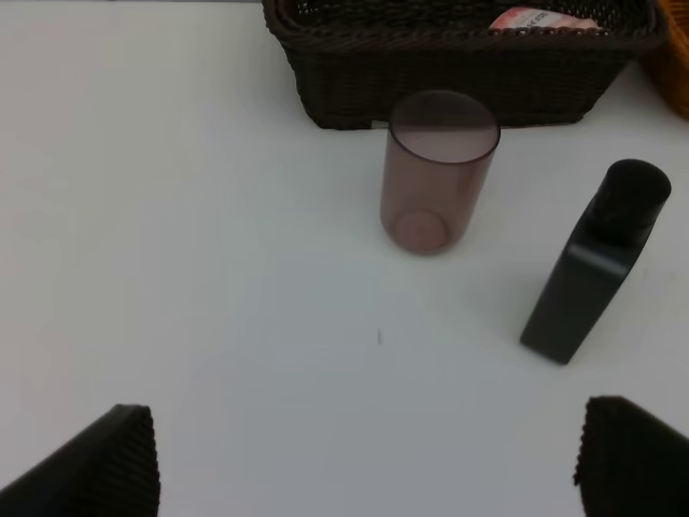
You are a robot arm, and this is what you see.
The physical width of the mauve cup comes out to 2.4 inches.
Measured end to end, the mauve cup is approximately 4.3 inches.
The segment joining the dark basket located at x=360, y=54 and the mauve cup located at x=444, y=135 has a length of 3.7 inches.
